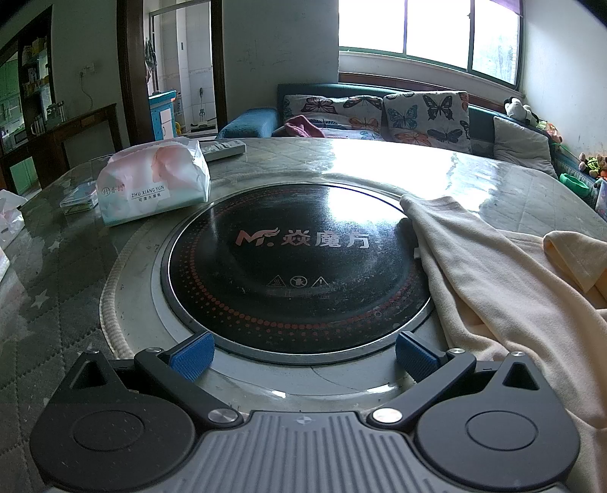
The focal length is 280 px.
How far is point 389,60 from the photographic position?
1.916 metres

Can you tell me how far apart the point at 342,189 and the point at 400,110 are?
1582 millimetres

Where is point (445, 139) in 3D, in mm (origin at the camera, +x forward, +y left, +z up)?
(1533, -914, 823)

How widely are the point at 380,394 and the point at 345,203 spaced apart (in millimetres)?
204

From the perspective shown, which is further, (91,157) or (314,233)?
(91,157)

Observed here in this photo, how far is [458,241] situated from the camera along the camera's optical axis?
22.2cm

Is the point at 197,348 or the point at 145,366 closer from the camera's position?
the point at 145,366

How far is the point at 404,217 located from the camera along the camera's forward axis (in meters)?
0.271

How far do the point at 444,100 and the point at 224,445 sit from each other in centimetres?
199.7

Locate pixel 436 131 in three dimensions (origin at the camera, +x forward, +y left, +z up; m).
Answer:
(1.523, -0.847, 0.867)

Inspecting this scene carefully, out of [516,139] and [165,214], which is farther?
[516,139]

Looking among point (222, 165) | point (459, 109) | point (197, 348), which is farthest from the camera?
point (459, 109)

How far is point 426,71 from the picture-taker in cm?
193.0

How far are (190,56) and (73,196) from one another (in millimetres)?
4242

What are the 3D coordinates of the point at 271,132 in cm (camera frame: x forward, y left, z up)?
(133.7, 17.2, 69.1)

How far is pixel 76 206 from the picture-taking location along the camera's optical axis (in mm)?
285

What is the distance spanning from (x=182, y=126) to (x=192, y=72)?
34.88 inches

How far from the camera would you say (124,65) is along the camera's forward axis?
1.380 m

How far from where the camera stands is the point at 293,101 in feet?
4.985

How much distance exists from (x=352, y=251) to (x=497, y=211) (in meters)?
0.222

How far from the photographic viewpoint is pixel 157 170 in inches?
9.35

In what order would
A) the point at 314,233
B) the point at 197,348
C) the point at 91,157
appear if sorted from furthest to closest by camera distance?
the point at 91,157 → the point at 314,233 → the point at 197,348

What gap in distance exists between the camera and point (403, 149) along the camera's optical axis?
1.509ft
